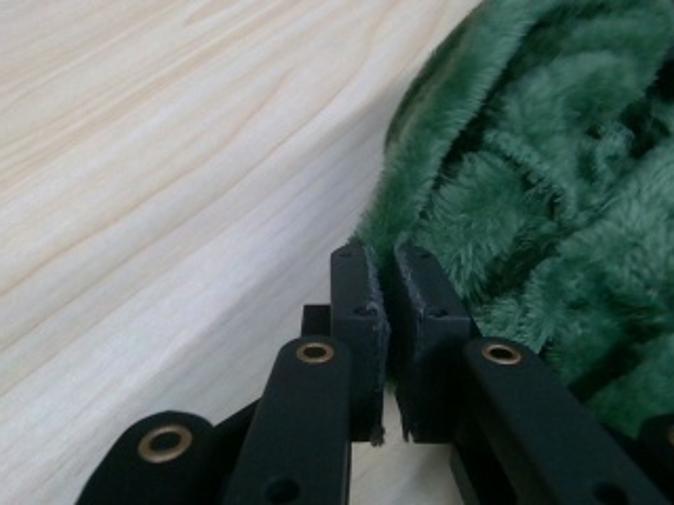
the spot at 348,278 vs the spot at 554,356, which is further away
The spot at 554,356 is more distant.

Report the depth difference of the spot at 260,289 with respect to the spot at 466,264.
The gap is 0.9 inches.

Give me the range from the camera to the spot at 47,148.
It's 6.1 inches away.

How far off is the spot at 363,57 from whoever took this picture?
Maybe 7.6 inches.

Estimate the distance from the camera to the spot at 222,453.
That's 2.4 inches.

